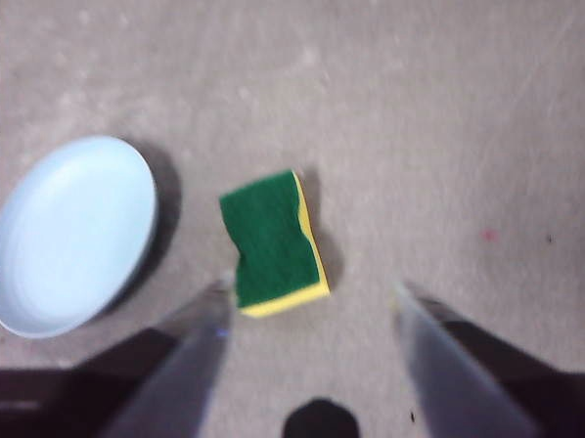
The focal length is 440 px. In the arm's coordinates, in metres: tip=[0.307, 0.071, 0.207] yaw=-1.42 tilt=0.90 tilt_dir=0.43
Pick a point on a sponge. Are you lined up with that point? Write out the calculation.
Sponge: pixel (281, 276)
Spot straight below the gripper: (403, 369)
Gap right in the image ≈ -0.077 m
Gap up in the image ≈ 0.061 m
Image right, in the arm's axes = (cos(yaw), sin(yaw)) = (cos(-1.42), sin(-1.42)) = (0.150, -0.989)
Image up, in the arm's axes = (-sin(yaw), cos(yaw)) = (0.989, 0.150)
Move = gap right × image right + gap up × image up = -0.077 × (0.150, -0.989) + 0.061 × (0.989, 0.150) = (0.049, 0.085) m
Target = tip + move = (0.307, 0.071) + (0.049, 0.085) = (0.356, 0.156) m
Length of the move = √(0.049² + 0.085²) = 0.098 m
Lined up (within 0.02 m)? 0.098 ≥ 0.02, so no
